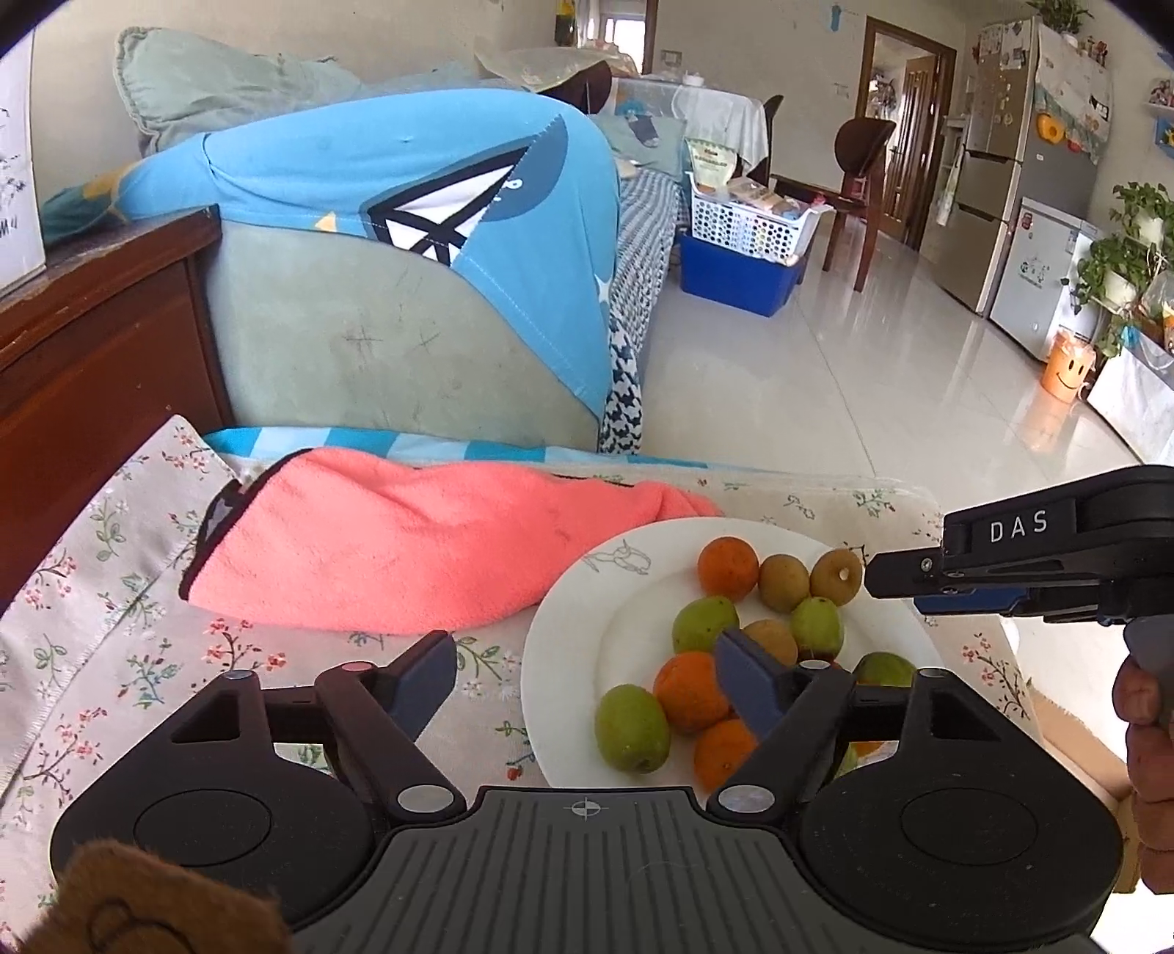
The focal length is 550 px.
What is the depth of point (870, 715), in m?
0.085
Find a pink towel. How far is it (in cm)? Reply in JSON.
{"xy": [412, 551], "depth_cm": 25.8}
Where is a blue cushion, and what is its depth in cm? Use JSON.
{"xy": [412, 191], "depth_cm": 28.6}
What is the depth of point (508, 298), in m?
0.325
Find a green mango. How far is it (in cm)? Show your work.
Pixel: (632, 727)
Opposite edges: (593, 729), (670, 729)
Size in the image = 670 − 593 = 77 px
True size ≈ 2.8 cm
Depth = focal length × true size ÷ size in the image = 550 × 2.8 ÷ 77 = 20.0 cm
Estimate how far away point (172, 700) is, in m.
0.196
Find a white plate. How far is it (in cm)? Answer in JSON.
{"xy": [566, 646], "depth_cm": 23.6}
